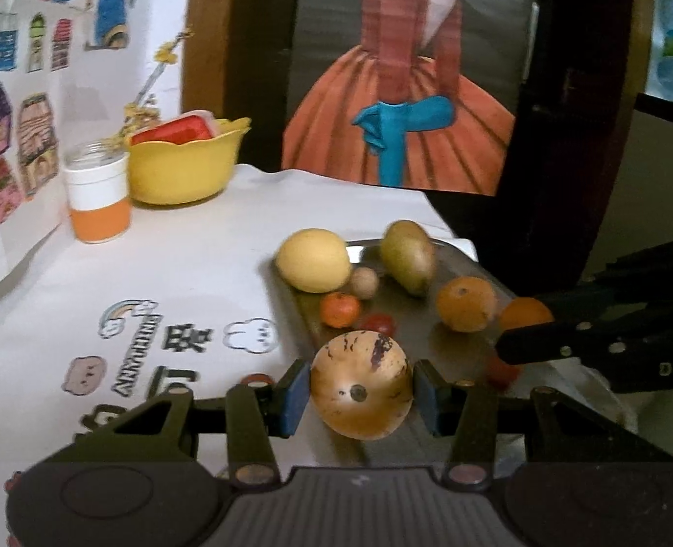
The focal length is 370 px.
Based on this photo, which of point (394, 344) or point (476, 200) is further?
point (476, 200)

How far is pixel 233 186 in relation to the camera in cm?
54.5

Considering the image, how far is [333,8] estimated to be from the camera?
0.654 meters

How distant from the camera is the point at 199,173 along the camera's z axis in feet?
1.411

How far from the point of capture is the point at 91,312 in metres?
0.260

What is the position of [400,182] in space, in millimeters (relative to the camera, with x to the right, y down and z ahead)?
(162, -233, 902)

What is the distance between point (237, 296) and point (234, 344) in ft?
0.202

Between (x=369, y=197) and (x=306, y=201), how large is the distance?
0.104 metres

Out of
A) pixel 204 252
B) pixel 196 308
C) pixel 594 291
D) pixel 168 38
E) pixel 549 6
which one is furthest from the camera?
pixel 549 6

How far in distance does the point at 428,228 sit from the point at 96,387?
41.9 centimetres

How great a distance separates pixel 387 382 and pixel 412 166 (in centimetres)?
81.7

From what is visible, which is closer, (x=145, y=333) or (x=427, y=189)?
(x=145, y=333)

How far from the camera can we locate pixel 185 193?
1.442ft

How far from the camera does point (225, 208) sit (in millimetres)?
468

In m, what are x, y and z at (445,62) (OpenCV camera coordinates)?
(0.256, -0.515, 0.745)

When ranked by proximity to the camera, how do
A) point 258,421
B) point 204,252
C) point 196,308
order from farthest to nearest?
point 204,252, point 196,308, point 258,421

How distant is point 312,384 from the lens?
0.158 m

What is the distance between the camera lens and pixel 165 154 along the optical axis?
38.3 cm

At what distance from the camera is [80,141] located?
0.350 meters

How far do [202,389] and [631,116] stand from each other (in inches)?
35.43

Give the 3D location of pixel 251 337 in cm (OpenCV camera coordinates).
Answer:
(-6.4, 4.7, 26.3)

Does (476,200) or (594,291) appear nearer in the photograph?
(594,291)

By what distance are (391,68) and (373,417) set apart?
0.814 m
